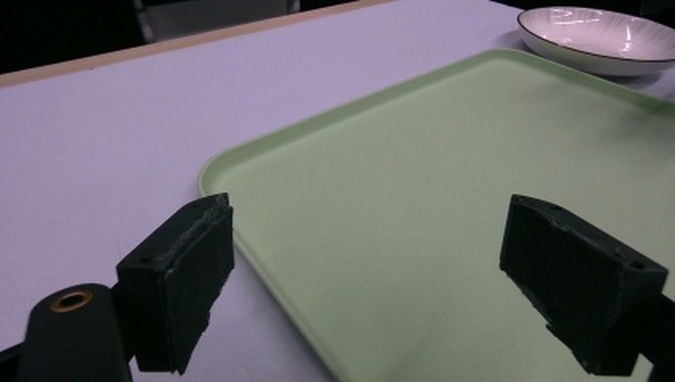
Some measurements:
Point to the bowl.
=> (597, 38)
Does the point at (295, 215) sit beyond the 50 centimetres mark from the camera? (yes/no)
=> no
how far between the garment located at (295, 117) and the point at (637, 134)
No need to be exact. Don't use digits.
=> garment not visible
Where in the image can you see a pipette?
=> can't see any pipette
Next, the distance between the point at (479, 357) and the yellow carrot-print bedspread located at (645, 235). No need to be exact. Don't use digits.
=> not visible
